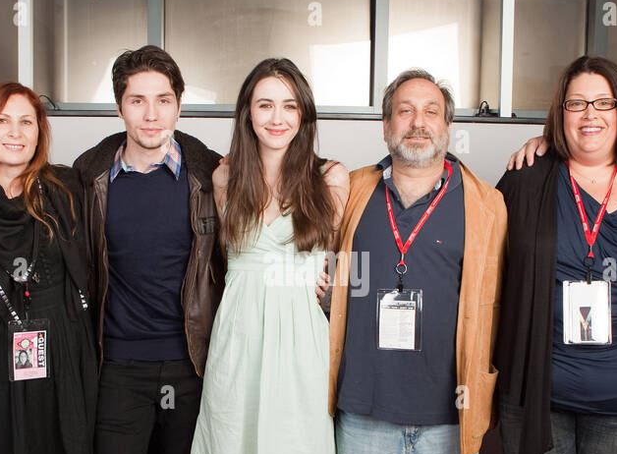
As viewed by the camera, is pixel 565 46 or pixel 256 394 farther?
pixel 565 46

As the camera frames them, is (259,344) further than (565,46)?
No

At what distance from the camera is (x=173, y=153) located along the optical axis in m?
2.50

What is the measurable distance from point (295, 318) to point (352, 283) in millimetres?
191

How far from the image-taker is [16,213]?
2.34 meters

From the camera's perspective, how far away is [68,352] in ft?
7.82

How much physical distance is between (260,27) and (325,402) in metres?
2.54

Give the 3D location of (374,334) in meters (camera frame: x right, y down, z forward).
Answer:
(0.19, 0.31, 2.35)

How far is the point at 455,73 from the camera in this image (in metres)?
4.45

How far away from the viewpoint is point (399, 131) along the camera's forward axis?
240 centimetres

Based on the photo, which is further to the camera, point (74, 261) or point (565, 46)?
point (565, 46)

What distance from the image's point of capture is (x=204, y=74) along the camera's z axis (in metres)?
4.37

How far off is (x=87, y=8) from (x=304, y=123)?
7.68 feet

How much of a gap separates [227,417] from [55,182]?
83 cm

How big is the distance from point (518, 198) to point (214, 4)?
2462mm

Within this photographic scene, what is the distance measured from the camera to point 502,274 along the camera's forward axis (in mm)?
2447

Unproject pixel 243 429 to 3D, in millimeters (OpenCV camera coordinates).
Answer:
(-186, 577, 2338)

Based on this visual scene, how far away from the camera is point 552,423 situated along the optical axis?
237 centimetres

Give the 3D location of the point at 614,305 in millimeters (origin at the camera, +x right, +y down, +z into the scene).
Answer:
(839, 216, 2281)

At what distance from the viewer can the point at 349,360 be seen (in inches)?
93.6

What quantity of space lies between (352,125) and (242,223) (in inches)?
78.9
